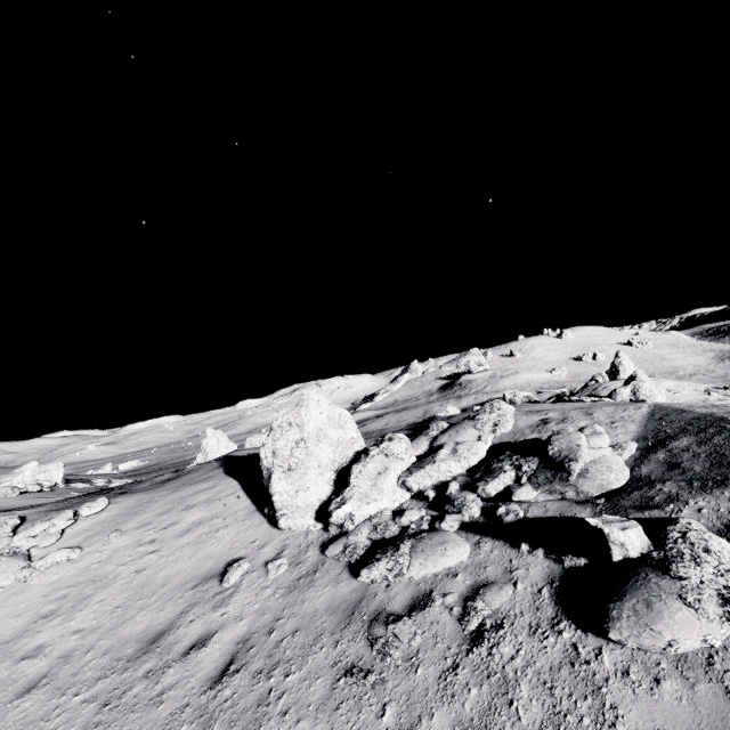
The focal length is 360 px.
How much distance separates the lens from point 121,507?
1442cm

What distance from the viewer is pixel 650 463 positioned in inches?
283

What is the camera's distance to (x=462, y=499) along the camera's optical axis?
773 cm

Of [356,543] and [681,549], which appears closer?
[681,549]

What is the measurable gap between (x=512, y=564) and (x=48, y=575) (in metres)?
12.4

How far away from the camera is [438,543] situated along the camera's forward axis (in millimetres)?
6582

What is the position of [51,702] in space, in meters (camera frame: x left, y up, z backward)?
(5.42, -5.84, -6.32)

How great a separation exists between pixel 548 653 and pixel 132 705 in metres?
6.35

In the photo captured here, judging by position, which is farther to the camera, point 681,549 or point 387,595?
point 387,595

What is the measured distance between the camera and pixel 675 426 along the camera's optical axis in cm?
851

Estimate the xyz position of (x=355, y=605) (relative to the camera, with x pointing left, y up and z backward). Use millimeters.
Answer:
(164, -4063, -6176)

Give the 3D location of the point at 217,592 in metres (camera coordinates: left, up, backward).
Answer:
(3.18, -4.90, -7.86)

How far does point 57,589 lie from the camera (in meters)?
9.65

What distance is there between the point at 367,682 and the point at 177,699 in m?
3.23

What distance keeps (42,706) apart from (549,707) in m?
8.20

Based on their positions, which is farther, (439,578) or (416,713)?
(439,578)

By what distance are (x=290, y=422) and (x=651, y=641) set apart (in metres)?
9.18

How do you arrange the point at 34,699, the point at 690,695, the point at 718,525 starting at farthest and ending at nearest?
the point at 34,699
the point at 718,525
the point at 690,695

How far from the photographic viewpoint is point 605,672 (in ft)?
12.9

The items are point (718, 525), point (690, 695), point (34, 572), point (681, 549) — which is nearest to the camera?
point (690, 695)

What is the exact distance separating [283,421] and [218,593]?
4.76 meters

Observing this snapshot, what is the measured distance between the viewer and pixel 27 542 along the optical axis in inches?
486

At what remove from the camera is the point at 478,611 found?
512 centimetres
